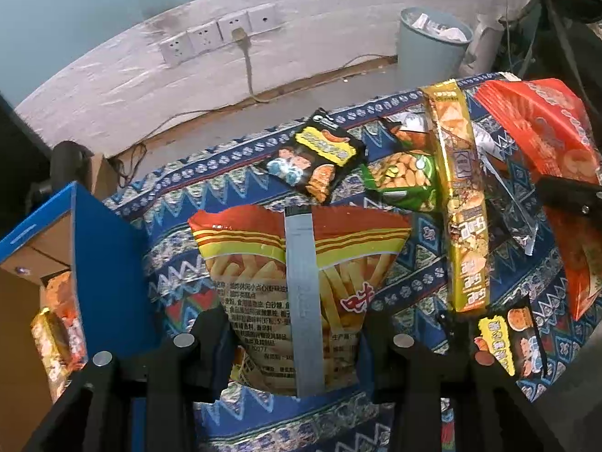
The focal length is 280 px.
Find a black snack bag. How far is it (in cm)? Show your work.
Position in the image: (312, 161)
Edge pixels: (291, 137), (341, 179)
Size in pixels = sqrt((341 - 291)^2 + (179 - 137)^2) = 65 px
Actual size: about 6.9 cm
Distance from the camera = focal length * actual size / size in pixels = 280 * 6.9 / 65 = 29.7 cm
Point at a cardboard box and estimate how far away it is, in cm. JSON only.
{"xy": [72, 232], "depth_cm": 17.3}
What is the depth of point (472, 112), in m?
0.32
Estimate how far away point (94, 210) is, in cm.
21.7
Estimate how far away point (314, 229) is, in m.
0.10
